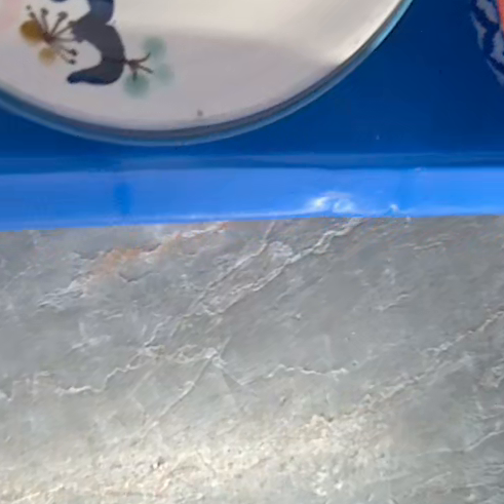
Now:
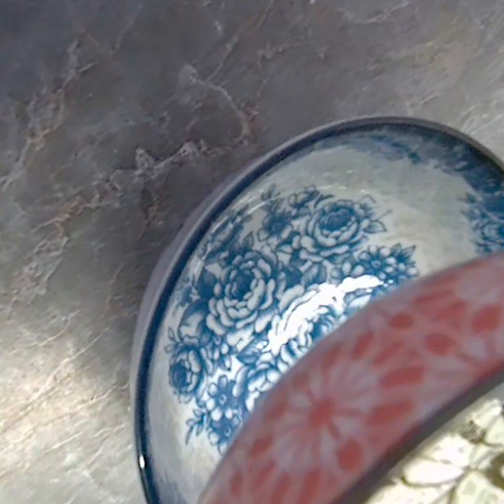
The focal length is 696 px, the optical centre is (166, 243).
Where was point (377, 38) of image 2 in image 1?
out of view
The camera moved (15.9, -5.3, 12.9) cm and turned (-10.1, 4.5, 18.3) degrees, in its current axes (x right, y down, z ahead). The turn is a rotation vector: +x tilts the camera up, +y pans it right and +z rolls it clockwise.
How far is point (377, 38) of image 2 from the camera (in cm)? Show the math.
Match in image 1: out of view, so can't triangulate
Depth ≈ 21.0 cm
